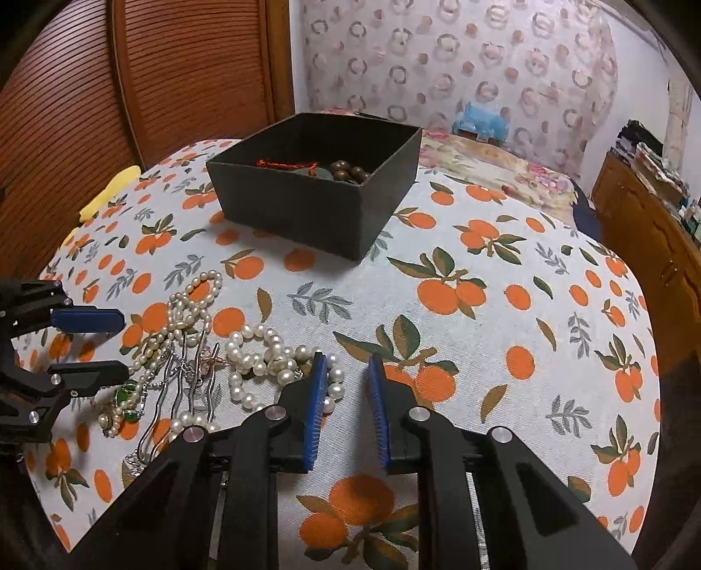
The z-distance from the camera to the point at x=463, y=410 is 114 millimeters.
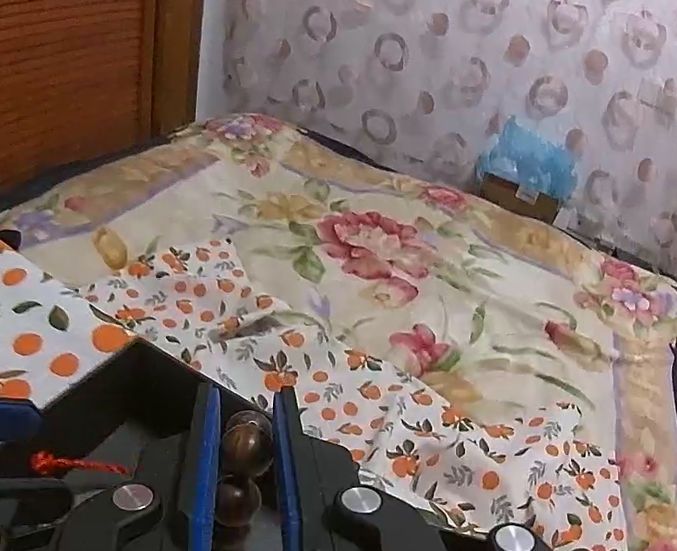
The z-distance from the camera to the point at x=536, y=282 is 1061 millimeters.
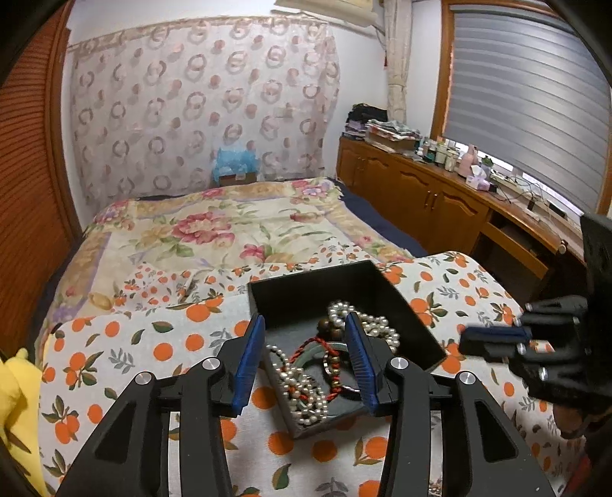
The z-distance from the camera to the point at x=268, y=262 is 757 millimeters.
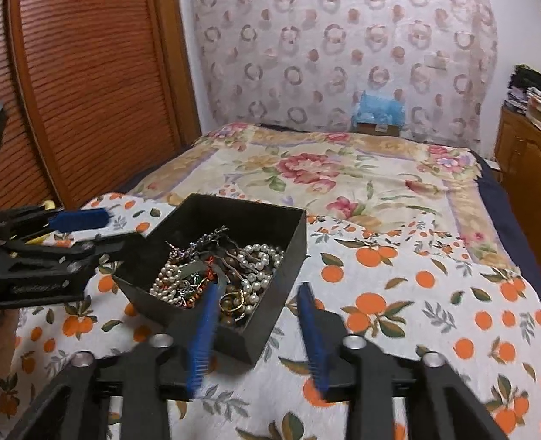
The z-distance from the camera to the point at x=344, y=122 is 1914 millimeters.
